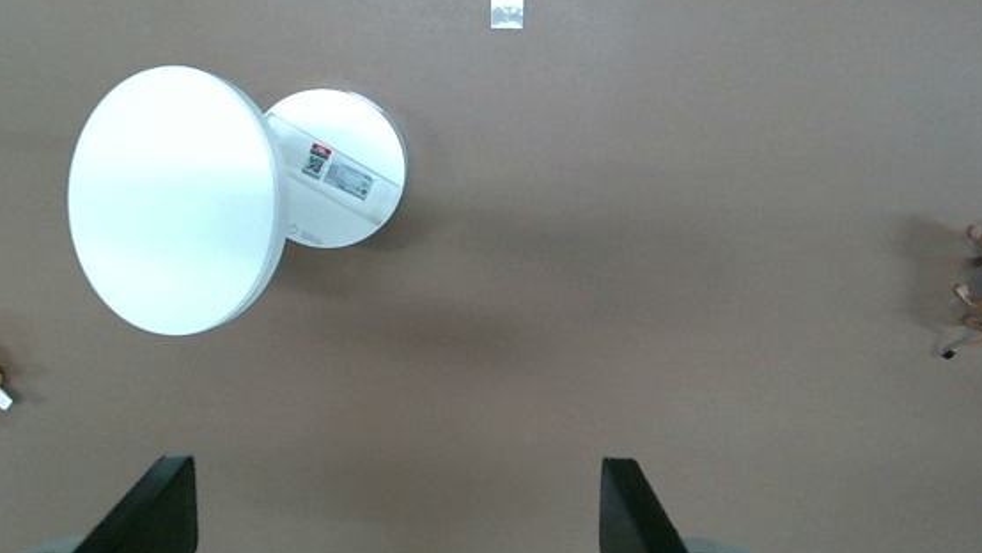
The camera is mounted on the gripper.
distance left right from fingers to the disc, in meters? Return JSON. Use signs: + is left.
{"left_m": 0.079}
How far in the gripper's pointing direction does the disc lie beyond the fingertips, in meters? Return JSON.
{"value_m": 0.124}
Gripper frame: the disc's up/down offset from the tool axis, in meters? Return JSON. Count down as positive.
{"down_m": -0.058}
